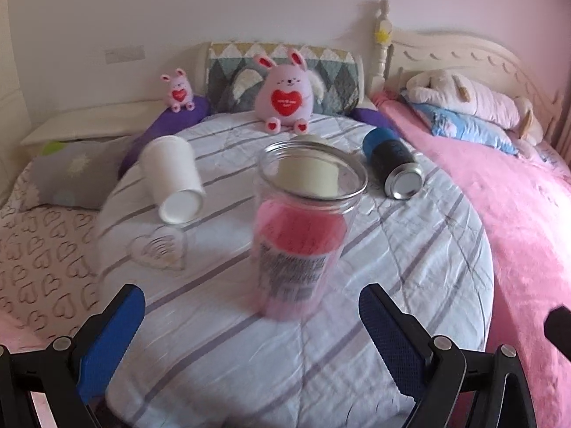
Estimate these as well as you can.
From the camera's view, which side of the pink rabbit plush seen at (283, 102) should I push, right or left, to slide it toward the white paper cup seen at (169, 167)?
=> right
Suppose a person claims the white paper cup seen at (169, 167) is closer to the lens than the pink rabbit plush seen at (283, 102). Is that person right or wrong?
=> right
If the pink rabbit plush seen at (283, 102) and the white paper cup seen at (169, 167) swapped places, would the pink rabbit plush seen at (283, 102) look bigger to the camera afterward?
=> yes
Sweeping across the image from its left edge, which of the pink rabbit plush seen at (283, 102) or the white paper cup seen at (169, 167) would the gripper draw level with first?
=> the white paper cup
